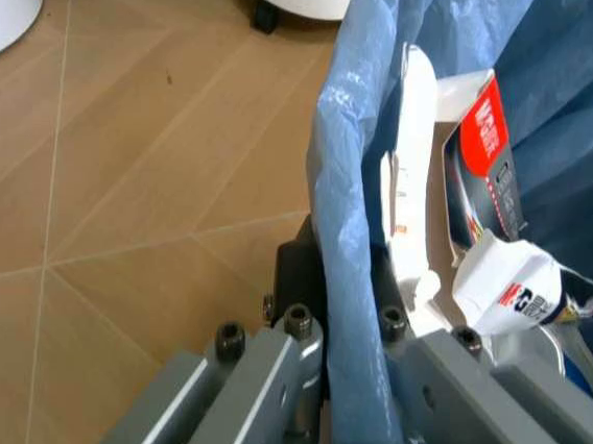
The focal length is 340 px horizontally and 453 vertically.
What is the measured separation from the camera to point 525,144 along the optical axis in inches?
7.51

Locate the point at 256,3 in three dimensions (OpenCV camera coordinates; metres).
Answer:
(-0.094, -0.387, 0.809)

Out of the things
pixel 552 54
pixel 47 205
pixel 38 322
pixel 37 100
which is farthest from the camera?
pixel 37 100

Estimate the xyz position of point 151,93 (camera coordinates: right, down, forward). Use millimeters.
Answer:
(-272, -182, 643)

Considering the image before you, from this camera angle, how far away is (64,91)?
24.37 inches

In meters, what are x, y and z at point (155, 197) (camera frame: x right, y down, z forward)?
(-0.227, -0.029, 0.545)

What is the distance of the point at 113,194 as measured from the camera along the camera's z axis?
21.17 inches

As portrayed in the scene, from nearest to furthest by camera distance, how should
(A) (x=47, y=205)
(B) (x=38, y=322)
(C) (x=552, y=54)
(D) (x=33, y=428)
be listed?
(C) (x=552, y=54) → (D) (x=33, y=428) → (B) (x=38, y=322) → (A) (x=47, y=205)

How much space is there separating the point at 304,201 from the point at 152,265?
25.1cm

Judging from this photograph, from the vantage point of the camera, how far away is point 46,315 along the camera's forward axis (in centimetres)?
44.6

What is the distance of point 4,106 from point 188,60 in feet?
1.046

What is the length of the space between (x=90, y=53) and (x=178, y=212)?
346mm

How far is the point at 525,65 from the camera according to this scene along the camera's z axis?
174 mm

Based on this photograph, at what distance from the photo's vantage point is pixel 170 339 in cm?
45.2

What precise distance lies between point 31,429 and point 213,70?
1.741 ft

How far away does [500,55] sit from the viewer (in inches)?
6.75

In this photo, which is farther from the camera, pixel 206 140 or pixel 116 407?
pixel 206 140

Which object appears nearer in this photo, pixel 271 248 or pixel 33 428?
pixel 33 428

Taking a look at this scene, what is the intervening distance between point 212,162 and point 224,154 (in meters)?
0.025

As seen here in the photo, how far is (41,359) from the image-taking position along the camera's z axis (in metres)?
0.423

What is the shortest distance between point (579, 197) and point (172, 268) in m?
0.464

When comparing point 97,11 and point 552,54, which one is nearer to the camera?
point 552,54

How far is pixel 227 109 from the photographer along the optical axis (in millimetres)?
649
